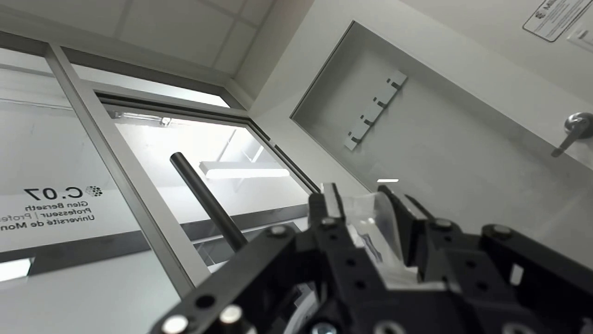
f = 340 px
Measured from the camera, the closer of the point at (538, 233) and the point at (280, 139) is the point at (538, 233).
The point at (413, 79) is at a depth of 1.69 m.
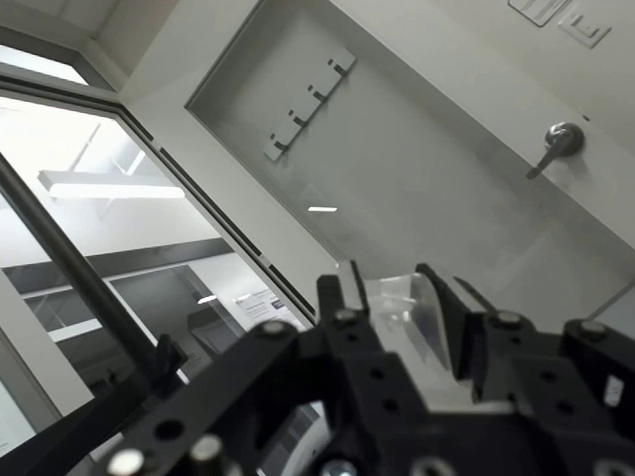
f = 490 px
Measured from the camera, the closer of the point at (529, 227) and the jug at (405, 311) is the jug at (405, 311).
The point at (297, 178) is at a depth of 1.88 m.
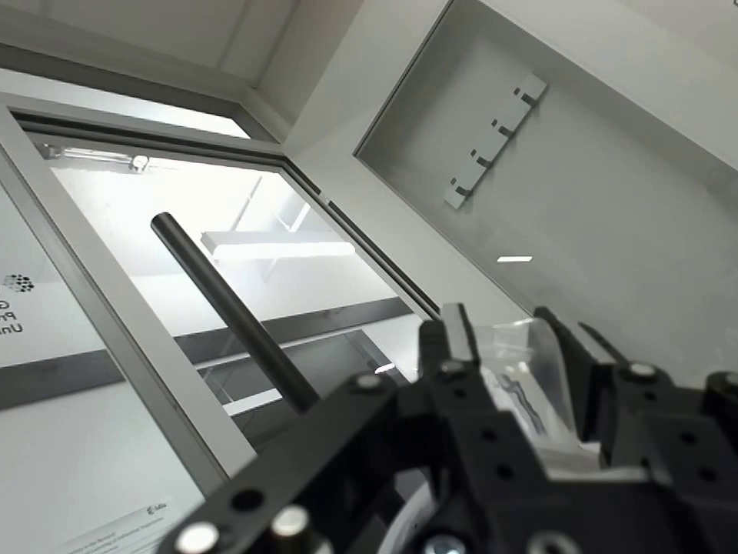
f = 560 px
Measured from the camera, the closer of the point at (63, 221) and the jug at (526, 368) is the jug at (526, 368).
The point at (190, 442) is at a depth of 1.21 m.
